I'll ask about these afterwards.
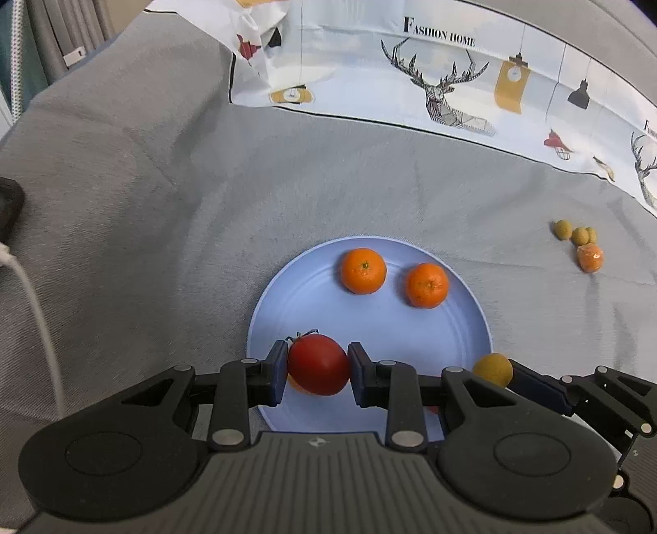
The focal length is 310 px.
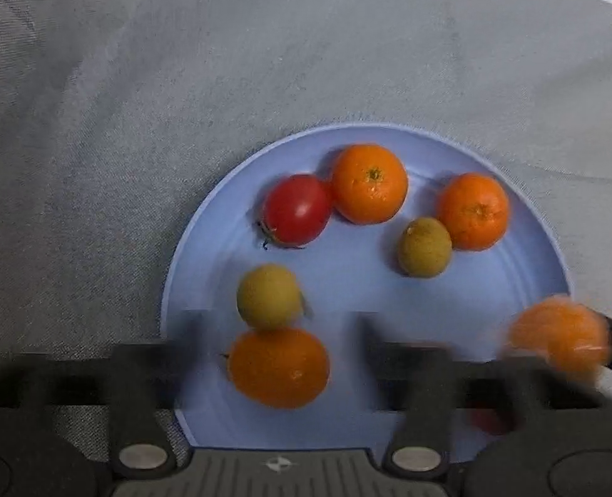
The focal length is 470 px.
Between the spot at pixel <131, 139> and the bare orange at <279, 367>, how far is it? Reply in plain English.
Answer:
In the real scene, the bare orange at <279, 367> and the spot at pixel <131, 139> are separated by 0.139 m, point to point.
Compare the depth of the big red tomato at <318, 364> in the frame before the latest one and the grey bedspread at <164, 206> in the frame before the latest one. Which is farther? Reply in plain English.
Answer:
Given the big red tomato at <318, 364> in the frame before the latest one and the grey bedspread at <164, 206> in the frame before the latest one, the farther one from the lens is the grey bedspread.
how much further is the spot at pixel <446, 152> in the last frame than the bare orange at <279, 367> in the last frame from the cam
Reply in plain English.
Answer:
The offset in depth of the spot at pixel <446, 152> in the last frame relative to the bare orange at <279, 367> in the last frame is 0.052 m.
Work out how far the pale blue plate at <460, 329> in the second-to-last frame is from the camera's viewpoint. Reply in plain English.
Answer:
From where the picture was taken, the pale blue plate at <460, 329> in the second-to-last frame is about 0.243 m away.
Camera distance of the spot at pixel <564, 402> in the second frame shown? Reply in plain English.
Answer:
The distance between the lens and the spot at pixel <564, 402> in the second frame shown is 0.078 m.
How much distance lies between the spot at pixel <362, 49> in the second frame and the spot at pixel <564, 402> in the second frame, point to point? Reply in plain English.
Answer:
The distance from the spot at pixel <362, 49> in the second frame to the spot at pixel <564, 402> in the second frame is 0.245 m.
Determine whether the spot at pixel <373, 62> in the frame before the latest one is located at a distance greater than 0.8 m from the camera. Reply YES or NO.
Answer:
NO
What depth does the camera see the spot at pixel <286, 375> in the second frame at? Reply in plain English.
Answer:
The photo places the spot at pixel <286, 375> in the second frame at a depth of 0.173 m.
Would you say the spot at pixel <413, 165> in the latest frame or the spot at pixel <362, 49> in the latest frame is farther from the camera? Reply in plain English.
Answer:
Seen from the camera, of the spot at pixel <413, 165> in the latest frame and the spot at pixel <362, 49> in the latest frame the further one is the spot at pixel <362, 49> in the latest frame.
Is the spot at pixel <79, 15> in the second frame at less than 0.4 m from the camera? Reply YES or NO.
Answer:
YES
